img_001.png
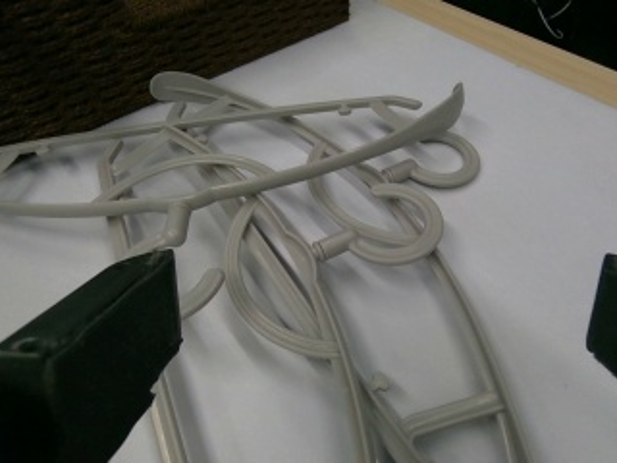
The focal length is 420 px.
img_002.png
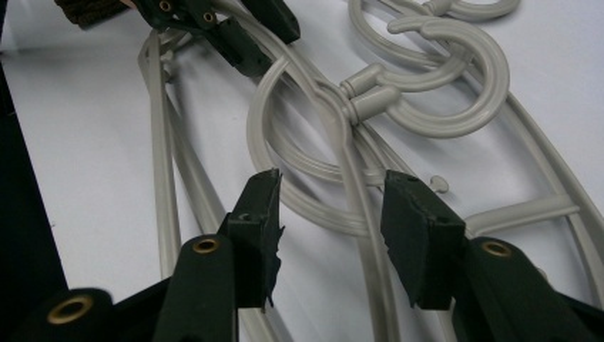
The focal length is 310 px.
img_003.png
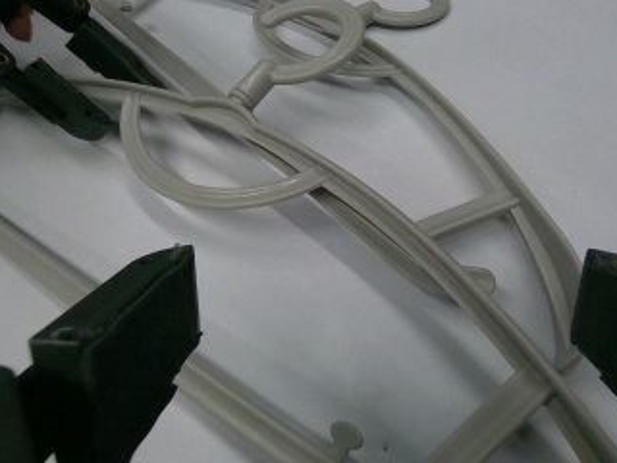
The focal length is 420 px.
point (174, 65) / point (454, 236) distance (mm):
195
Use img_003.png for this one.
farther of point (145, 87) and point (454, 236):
point (145, 87)
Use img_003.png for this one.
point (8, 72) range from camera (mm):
186
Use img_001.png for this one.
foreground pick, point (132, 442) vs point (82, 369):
point (82, 369)
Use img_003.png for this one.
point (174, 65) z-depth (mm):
258
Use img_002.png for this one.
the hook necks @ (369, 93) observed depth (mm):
174
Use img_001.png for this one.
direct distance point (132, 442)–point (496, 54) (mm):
442
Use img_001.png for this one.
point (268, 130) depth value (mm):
358
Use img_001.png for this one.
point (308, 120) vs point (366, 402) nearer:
point (366, 402)
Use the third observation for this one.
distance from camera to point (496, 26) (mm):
253
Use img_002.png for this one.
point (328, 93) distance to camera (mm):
182
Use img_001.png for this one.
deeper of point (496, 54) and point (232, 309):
point (496, 54)
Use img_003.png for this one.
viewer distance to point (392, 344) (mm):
146
